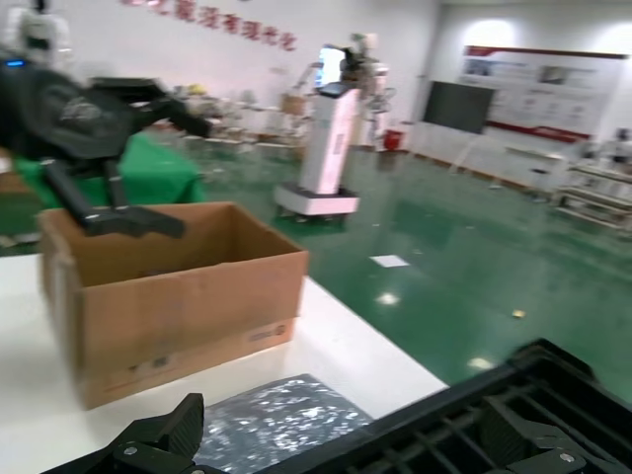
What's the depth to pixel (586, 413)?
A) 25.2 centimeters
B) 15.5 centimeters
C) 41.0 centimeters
C
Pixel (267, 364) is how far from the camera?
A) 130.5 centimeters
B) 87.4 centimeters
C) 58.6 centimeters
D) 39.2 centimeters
C
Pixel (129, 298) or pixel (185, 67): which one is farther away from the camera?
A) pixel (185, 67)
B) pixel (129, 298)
A
